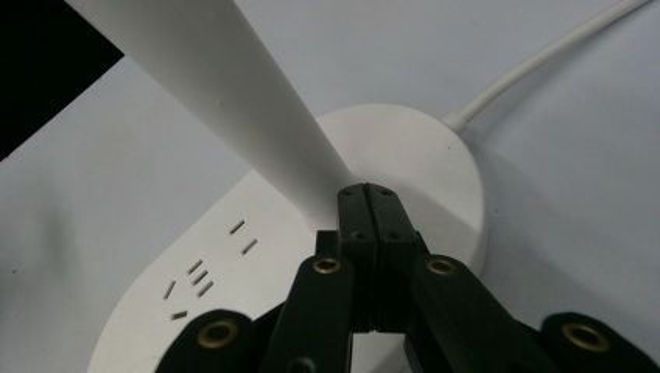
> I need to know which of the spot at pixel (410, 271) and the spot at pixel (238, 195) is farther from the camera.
spot at pixel (238, 195)
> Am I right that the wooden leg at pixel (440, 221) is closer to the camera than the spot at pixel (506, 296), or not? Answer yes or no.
not visible
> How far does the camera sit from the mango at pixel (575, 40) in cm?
not in the image
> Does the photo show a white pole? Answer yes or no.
yes
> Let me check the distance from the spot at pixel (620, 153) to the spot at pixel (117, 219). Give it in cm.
28.1
